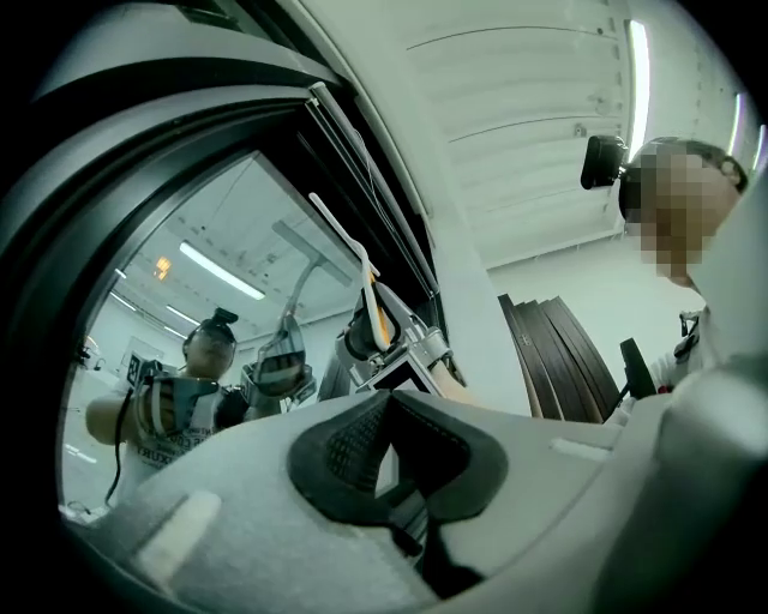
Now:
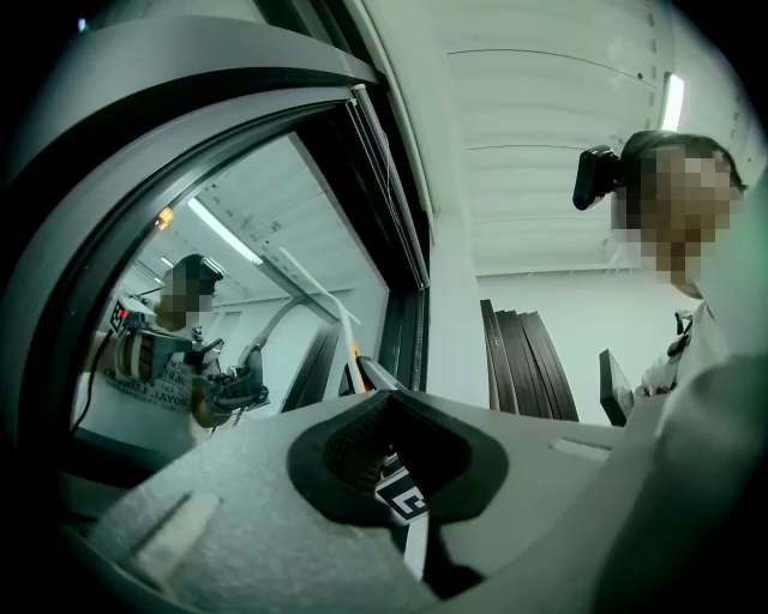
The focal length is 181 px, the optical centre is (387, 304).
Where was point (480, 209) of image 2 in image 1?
[473, 201]
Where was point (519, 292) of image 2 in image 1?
[533, 278]
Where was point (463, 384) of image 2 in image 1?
[499, 388]
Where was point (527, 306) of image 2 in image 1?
[546, 292]
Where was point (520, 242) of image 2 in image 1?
[520, 226]
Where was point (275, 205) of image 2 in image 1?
[267, 238]
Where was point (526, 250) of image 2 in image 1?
[528, 232]
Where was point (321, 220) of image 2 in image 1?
[315, 244]
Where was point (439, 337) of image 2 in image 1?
[462, 346]
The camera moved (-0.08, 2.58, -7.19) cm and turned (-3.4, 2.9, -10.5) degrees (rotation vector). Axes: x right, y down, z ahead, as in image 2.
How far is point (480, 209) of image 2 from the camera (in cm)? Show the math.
Match in image 1: (473, 201)
Lens distortion: too large to triangulate
Estimated depth ≈ 143.1 cm
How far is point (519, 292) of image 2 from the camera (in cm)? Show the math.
Match in image 1: (533, 278)
Lens distortion: too large to triangulate
Estimated depth ≈ 174.6 cm
